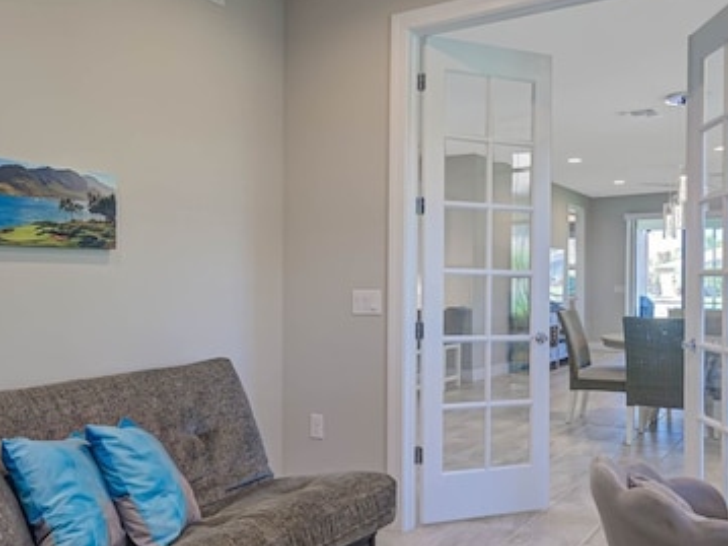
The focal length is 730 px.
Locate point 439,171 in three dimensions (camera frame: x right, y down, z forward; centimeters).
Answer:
(36, -49, 351)

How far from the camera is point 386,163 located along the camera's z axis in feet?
11.2

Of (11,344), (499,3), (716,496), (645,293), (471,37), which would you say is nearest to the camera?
(716,496)

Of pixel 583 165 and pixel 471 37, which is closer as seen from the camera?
pixel 471 37

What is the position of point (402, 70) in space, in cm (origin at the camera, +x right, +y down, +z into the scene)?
(18, -95, 337)

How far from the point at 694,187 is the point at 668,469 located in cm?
218

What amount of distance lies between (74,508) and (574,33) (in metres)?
3.50

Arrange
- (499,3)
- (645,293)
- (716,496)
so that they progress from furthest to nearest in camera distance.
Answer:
(645,293), (499,3), (716,496)

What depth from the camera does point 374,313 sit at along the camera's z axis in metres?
3.45

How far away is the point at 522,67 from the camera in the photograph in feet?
12.2

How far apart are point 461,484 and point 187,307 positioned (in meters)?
1.57

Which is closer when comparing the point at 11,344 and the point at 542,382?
the point at 11,344

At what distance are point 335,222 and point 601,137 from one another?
4210 mm

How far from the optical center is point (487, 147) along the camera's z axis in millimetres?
3595

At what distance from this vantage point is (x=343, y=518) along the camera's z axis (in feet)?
8.04

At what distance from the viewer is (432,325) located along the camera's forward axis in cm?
348

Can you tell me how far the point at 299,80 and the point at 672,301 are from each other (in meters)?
9.35

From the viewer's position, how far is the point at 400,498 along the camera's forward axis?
3396 mm

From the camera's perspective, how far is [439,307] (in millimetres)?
3498

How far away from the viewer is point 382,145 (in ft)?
11.2

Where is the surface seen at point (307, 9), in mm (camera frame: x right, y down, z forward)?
(-290, -1339, 3644)

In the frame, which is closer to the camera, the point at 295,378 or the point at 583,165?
the point at 295,378

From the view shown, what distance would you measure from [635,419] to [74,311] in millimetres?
4480
